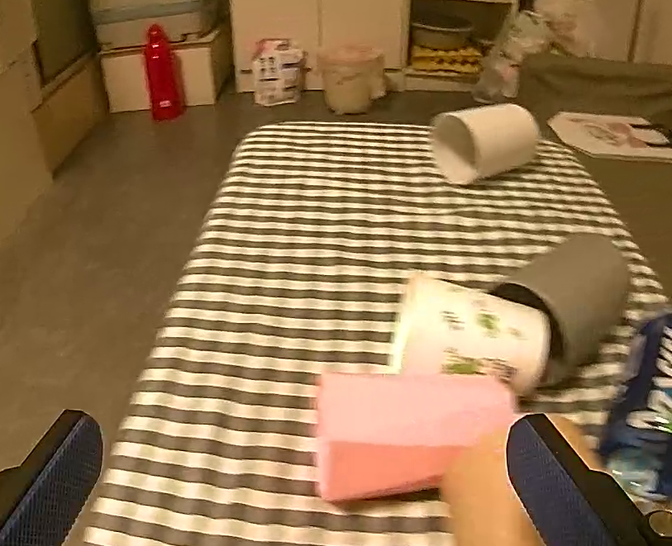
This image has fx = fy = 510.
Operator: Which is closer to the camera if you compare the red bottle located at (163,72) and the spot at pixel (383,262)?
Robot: The spot at pixel (383,262) is closer to the camera.
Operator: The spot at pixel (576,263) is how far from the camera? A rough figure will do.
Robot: It's about 29 cm away.
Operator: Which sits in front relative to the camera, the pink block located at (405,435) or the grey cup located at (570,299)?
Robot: The pink block sits closer.
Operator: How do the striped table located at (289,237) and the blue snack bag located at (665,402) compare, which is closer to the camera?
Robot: The blue snack bag sits closer.
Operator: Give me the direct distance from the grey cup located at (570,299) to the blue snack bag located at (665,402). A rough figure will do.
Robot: Close to 8 cm.
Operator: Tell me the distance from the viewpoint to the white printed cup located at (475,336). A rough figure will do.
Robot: 26 cm.
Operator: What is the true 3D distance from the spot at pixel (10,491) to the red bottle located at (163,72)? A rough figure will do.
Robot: Around 198 cm, point to point.
